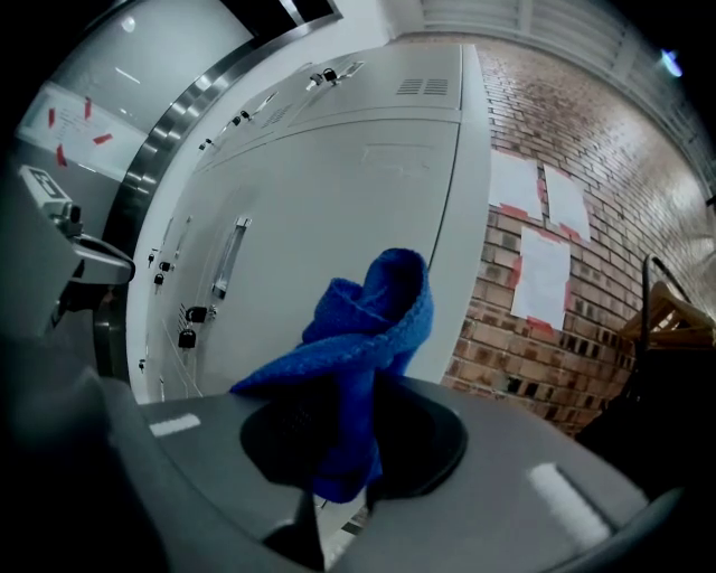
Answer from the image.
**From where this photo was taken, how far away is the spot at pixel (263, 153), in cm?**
I'd say 21.3cm.

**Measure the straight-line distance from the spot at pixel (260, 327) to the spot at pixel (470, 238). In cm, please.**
~18.8cm

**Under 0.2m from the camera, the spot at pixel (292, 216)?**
Yes

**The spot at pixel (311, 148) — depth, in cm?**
It's 17.0cm away.

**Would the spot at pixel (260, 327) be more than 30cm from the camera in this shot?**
No

